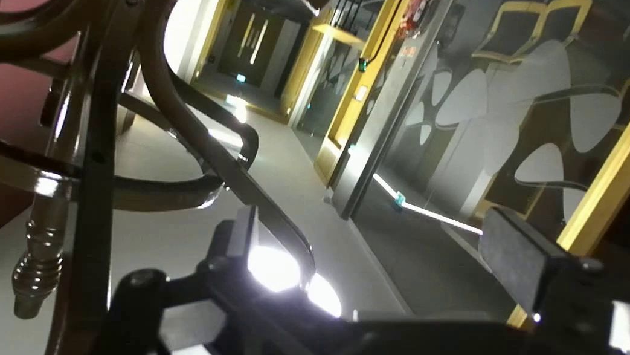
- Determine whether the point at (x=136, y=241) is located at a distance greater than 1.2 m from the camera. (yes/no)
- Yes.
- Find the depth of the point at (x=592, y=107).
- Its depth is about 2.41 m.
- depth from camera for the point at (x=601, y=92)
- It's about 2.39 m away.
